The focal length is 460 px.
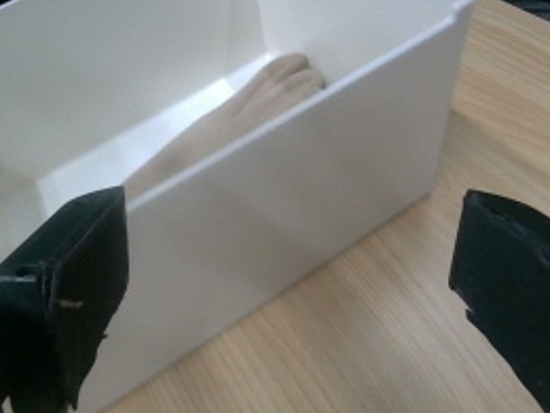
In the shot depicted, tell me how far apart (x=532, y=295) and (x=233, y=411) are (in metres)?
0.220

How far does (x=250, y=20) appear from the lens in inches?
15.68

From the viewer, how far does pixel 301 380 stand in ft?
0.873

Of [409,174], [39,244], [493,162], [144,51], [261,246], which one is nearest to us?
[39,244]

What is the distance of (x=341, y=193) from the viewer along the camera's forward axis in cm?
25.5

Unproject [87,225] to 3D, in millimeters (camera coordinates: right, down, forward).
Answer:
(-31, 3, 74)

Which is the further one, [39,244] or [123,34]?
[123,34]

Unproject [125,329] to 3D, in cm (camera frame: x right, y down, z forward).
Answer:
(-7.4, 6.1, 22.4)

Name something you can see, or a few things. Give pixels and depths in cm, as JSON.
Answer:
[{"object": "white bin", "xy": [326, 170], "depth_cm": 23.1}]

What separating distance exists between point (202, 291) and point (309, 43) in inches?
8.53

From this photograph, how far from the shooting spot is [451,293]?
0.284m

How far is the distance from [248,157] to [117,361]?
0.134 m

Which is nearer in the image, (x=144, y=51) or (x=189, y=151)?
(x=189, y=151)

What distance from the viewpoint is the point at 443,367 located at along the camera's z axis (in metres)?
0.261

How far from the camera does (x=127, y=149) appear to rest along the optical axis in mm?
386

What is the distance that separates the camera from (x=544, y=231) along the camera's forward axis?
0.258 feet

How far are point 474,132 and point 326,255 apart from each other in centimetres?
15.5

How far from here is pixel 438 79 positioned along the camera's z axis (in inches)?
9.17
